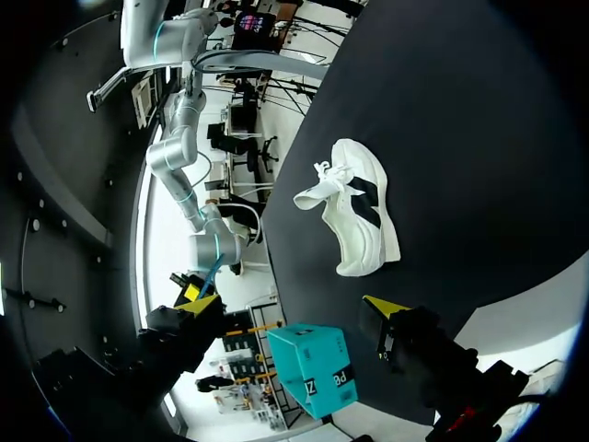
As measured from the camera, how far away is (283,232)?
2.987ft

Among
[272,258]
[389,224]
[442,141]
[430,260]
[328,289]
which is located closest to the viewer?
[442,141]

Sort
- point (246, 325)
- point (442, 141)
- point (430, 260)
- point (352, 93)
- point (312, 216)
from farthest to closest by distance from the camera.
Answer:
1. point (246, 325)
2. point (312, 216)
3. point (352, 93)
4. point (430, 260)
5. point (442, 141)

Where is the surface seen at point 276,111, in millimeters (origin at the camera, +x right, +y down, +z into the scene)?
(-286, -2030, 3032)

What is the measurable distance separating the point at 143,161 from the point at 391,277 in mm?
4426

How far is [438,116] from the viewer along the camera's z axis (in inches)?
8.23

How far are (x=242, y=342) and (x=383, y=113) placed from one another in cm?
298.2

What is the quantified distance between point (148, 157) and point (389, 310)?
0.723m

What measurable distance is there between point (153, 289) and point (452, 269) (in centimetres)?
366.7

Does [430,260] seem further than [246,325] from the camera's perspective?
No

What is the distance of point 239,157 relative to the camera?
380.8 cm

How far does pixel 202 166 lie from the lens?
383.5 centimetres

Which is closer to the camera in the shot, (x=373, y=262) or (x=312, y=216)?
(x=373, y=262)

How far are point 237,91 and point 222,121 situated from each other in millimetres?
1046

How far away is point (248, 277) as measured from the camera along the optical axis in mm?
3197

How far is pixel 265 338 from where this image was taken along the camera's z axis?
9.370 ft

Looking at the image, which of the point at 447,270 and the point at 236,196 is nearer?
the point at 447,270

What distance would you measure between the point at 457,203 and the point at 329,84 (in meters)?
0.480

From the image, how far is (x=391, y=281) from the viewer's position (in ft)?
1.147

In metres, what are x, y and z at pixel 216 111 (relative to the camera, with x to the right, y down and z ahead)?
(-2.111, -3.174, 4.442)

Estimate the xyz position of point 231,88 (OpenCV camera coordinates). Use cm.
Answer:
(-141.2, -316.5, 351.3)

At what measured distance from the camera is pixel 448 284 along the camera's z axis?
228 mm

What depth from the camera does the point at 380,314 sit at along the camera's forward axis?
7.4 centimetres
